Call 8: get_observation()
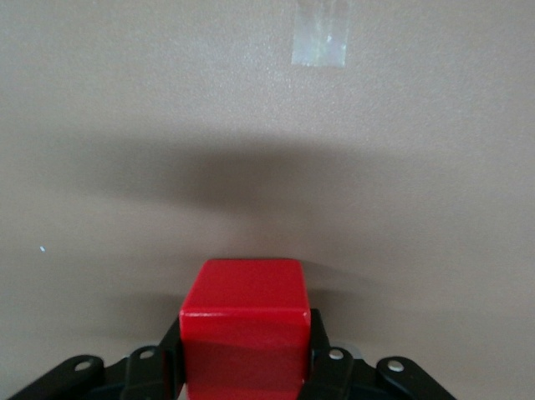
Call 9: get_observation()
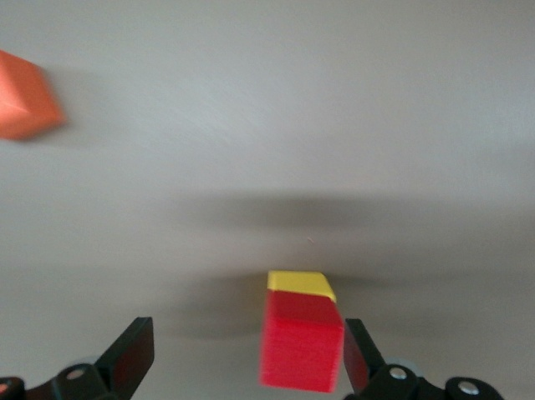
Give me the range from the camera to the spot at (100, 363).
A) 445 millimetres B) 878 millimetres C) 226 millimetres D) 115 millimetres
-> D
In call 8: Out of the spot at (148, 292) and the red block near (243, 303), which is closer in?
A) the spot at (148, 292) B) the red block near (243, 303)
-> B
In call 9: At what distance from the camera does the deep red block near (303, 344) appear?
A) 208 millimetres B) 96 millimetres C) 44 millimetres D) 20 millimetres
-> A
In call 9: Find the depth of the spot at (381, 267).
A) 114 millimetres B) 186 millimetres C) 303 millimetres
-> C
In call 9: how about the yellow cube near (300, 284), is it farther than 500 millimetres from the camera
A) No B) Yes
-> A
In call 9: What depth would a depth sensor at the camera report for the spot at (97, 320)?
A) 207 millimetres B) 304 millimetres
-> B
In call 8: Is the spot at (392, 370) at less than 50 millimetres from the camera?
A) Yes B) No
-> B
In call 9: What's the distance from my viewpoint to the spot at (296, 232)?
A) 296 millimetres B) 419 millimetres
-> A
